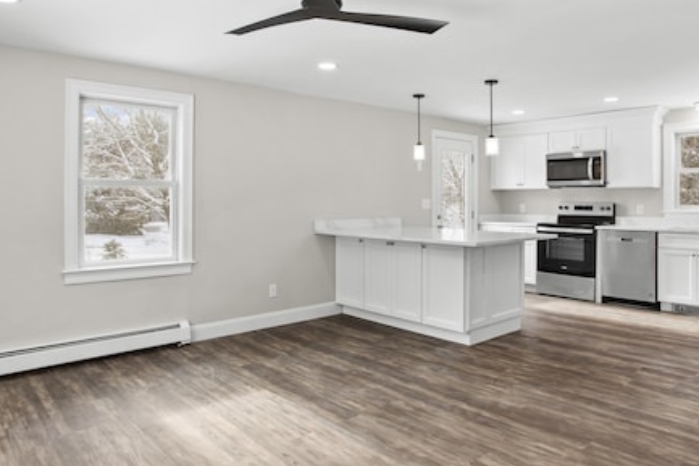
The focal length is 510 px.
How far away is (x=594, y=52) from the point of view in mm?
3662

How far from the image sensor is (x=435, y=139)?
6585mm

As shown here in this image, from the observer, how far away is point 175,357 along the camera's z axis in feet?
13.5

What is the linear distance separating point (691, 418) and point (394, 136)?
4.11 m

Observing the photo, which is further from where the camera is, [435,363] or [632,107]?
[632,107]

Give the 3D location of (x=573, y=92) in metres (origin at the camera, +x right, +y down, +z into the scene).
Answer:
(2.25, -1.41, 5.03)

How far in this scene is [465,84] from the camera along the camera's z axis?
4733 millimetres

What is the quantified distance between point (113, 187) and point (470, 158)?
4.72 meters

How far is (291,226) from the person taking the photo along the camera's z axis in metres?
5.19

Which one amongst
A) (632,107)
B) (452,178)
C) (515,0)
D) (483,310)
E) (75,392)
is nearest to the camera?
(515,0)

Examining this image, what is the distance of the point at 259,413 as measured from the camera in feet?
9.86

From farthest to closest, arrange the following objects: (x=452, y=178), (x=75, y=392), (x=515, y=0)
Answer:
(x=452, y=178), (x=75, y=392), (x=515, y=0)

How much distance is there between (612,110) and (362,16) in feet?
16.1

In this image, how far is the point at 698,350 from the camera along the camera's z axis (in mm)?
4179

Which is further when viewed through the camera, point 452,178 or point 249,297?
point 452,178

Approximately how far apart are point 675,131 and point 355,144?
147 inches

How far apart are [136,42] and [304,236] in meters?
2.44

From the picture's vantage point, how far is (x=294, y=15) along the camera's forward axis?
7.43 ft

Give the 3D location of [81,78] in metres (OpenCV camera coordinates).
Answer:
(-2.04, -1.18, 3.90)

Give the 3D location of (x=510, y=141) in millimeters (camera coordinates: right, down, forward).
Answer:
(2303, -1316, 7220)

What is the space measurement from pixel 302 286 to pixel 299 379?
1803 mm

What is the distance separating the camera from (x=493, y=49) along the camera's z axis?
11.8ft

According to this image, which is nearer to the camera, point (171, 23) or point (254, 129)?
point (171, 23)
